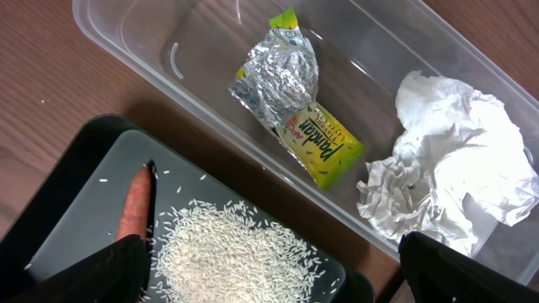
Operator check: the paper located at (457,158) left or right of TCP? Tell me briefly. Easy: right.
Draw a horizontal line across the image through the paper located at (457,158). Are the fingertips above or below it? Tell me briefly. The fingertips appear below the paper located at (457,158) in the image.
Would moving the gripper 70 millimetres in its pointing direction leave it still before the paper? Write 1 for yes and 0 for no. 1
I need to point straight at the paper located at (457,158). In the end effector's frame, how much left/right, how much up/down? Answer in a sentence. Shift 142 millimetres right and 23 millimetres down.
